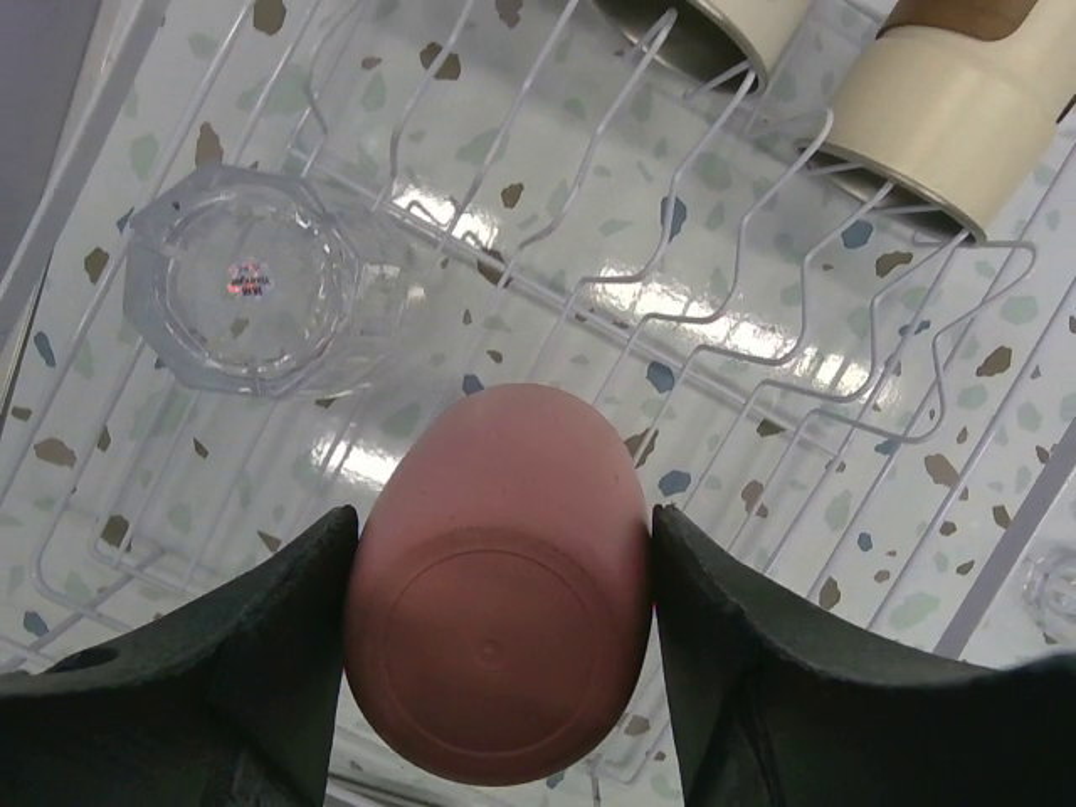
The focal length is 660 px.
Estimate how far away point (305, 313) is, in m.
0.189
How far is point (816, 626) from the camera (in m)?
0.081
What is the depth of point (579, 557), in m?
0.114
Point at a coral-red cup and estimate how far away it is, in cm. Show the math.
Pixel: (498, 614)
Edge pixels: (350, 585), (648, 585)
Size in pixels = 648 - 350 = 298 px
Real size ≈ 5.4 cm
Depth = focal length * real size / size in pixels = 660 * 5.4 / 298 = 12.0 cm
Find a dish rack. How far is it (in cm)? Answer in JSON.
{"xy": [819, 379], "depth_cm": 31.3}
